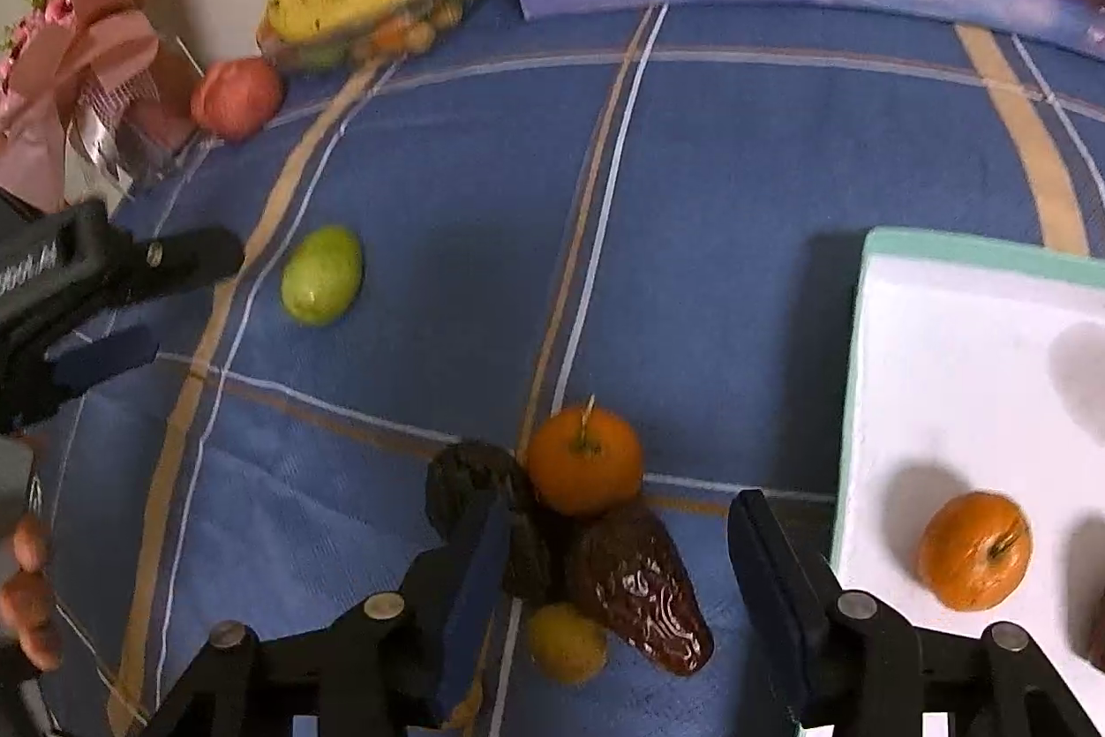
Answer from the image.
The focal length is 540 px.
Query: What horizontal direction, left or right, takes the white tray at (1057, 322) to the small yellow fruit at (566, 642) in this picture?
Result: left
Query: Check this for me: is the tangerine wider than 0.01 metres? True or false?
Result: true
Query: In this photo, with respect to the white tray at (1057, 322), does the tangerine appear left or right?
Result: left
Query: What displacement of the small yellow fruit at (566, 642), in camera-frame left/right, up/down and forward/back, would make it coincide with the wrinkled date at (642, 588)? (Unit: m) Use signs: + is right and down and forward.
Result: [+0.021, -0.018, -0.001]
